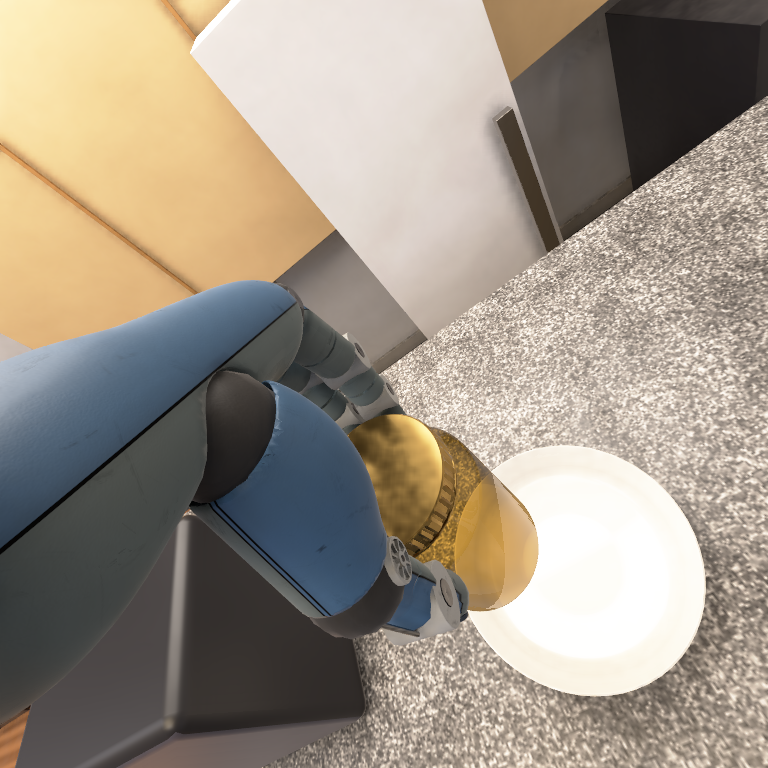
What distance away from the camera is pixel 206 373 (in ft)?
0.361

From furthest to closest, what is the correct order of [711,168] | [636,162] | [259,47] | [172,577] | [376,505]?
1. [636,162]
2. [259,47]
3. [711,168]
4. [172,577]
5. [376,505]

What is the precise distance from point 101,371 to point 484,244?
121.2 centimetres

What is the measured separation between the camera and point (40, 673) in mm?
72

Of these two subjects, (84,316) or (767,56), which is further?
(84,316)

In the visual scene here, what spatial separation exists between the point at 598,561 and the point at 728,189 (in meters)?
0.603

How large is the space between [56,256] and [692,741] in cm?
157.4

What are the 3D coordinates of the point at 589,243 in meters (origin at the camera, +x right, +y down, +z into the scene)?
(0.366, -0.250, 0.741)

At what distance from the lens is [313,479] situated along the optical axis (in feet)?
0.387

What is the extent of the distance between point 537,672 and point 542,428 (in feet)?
1.010

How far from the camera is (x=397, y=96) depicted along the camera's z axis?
87.6cm

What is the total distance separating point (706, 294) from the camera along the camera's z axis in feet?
1.916

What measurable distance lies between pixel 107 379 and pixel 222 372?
3.5 centimetres

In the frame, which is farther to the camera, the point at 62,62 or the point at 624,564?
the point at 62,62

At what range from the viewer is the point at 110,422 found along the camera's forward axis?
0.080m

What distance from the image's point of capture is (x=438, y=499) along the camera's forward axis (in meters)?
0.210

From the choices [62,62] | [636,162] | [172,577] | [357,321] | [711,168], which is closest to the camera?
[172,577]

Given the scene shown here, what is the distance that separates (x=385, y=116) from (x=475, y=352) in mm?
560

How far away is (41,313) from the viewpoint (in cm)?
124.1

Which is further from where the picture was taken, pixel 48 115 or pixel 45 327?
pixel 45 327

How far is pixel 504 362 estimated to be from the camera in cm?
71.4

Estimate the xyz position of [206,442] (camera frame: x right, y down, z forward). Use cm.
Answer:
(-4.4, 1.4, 10.2)

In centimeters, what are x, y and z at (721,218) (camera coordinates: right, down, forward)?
(50.9, -25.0, 62.8)
